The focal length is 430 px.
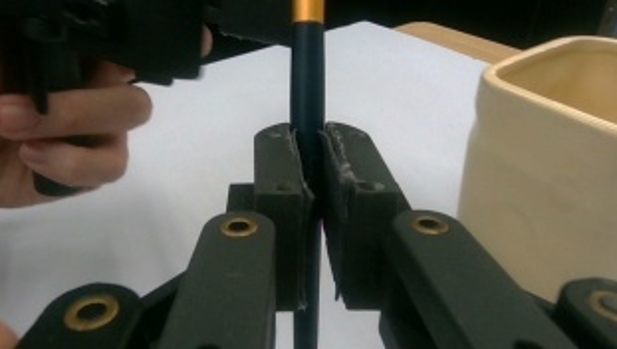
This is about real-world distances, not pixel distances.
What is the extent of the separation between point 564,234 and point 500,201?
0.031 m

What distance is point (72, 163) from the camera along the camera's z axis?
0.176 meters

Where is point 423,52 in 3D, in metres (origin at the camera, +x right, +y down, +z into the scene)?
(0.134, -0.144, 0.519)

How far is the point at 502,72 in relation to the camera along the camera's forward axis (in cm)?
20.8

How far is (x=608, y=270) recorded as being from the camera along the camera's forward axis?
193 millimetres

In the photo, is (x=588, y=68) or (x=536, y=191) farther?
(x=588, y=68)

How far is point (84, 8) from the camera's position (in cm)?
9.8

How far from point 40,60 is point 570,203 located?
0.212m

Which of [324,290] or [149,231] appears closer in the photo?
[324,290]

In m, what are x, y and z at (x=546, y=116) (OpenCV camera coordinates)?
(0.093, -0.023, 0.176)

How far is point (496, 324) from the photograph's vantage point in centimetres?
5.2

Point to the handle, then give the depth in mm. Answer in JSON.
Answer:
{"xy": [308, 86], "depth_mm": 92}

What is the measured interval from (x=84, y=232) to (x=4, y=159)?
0.356 feet

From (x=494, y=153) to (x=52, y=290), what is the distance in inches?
10.54

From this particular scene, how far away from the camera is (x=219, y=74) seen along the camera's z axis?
1.692 ft

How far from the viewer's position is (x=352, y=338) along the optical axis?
22.2cm

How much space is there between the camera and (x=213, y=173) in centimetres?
35.1

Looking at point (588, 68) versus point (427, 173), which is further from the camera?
point (427, 173)
